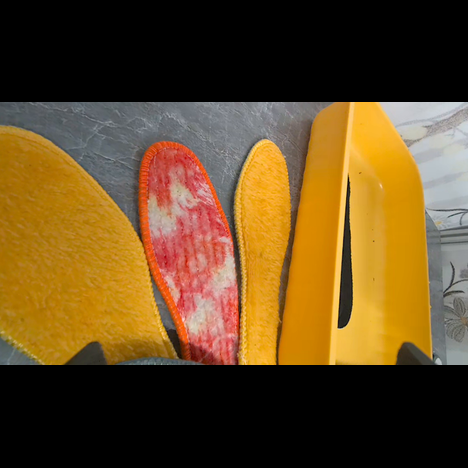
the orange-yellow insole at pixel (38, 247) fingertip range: 129 mm.
